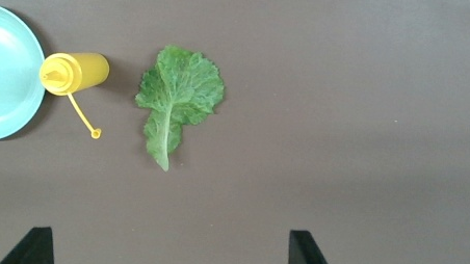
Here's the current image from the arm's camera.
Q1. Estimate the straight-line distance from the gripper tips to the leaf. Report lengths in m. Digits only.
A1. 0.41

